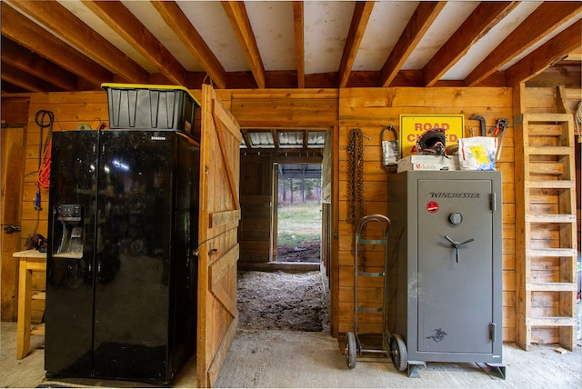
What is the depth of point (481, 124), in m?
2.49
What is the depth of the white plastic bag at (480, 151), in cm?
203.7
